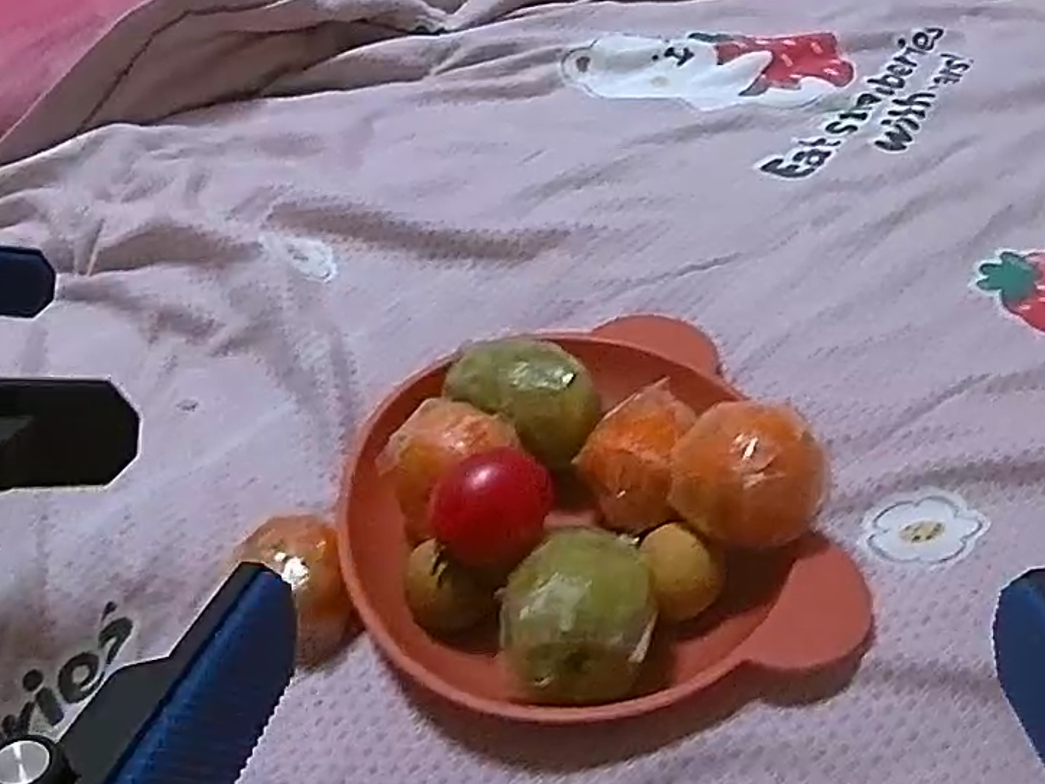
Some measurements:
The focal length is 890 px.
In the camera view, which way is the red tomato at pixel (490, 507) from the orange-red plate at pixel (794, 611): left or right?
left
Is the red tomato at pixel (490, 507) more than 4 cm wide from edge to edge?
no
